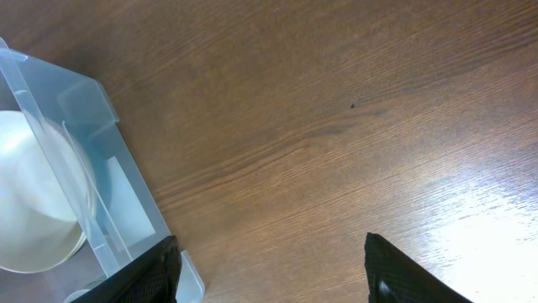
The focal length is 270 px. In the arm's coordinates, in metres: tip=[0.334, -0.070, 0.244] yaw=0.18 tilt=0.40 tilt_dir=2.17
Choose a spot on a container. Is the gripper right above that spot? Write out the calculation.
Container: pixel (59, 97)
Where the gripper would land: (302, 166)
Error right in the image: about -0.262 m
Error up in the image: about 0.080 m
Image right, in the arm's axes = (cos(yaw), sin(yaw)) = (cos(0.18), sin(0.18)) = (0.984, 0.179)
Image up, in the arm's axes = (-sin(yaw), cos(yaw)) = (-0.179, 0.984)
Move = error right * image right + error up * image up = -0.262 * (0.984, 0.179) + 0.080 * (-0.179, 0.984) = (-0.272, 0.032) m
Goal = tip + move = (0.334, -0.070) + (-0.272, 0.032) = (0.062, -0.038) m
Length of the move = sqrt((-0.272)^2 + 0.032^2) = 0.274 m
Lined up (within 0.02 m)? 0.274 >= 0.02, so no
